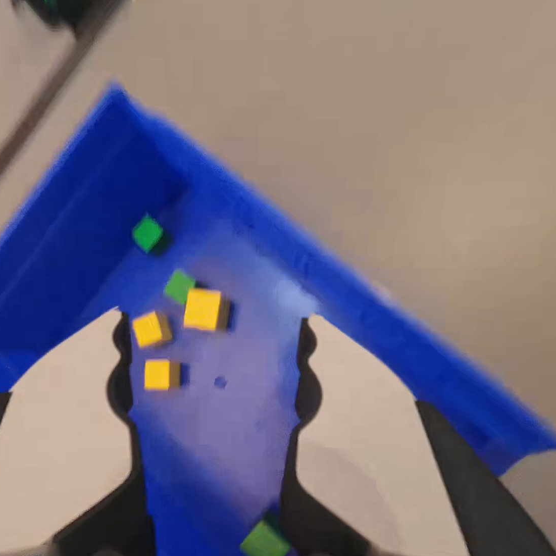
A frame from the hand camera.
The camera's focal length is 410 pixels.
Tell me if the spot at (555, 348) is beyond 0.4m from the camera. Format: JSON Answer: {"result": false}
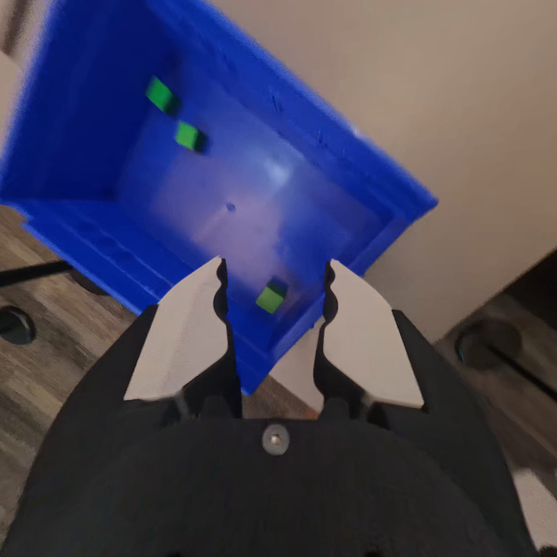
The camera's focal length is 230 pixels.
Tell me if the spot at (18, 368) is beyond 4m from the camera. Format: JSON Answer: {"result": false}
